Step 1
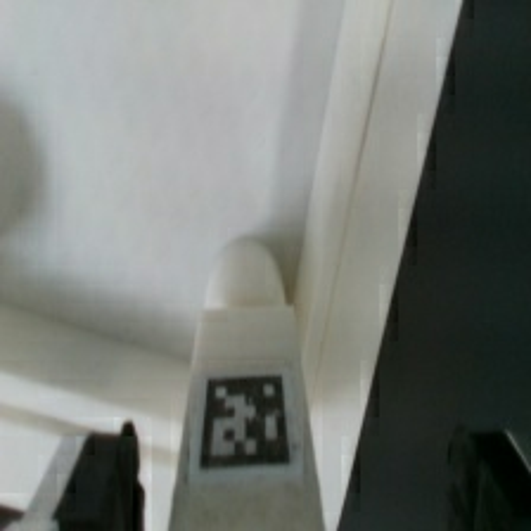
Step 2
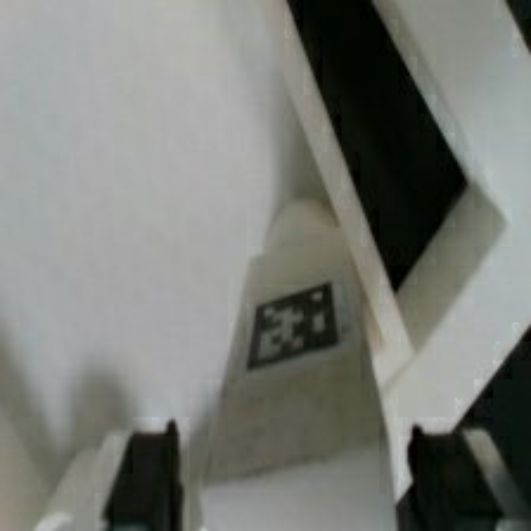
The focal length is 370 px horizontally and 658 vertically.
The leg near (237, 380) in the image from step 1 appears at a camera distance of 10.0 centimetres.
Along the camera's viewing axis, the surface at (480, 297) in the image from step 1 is 17.0 centimetres out.
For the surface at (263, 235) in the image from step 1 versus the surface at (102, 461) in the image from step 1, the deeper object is the surface at (263, 235) in the image from step 1.
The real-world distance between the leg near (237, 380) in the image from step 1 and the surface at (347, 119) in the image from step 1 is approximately 5.9 centimetres.
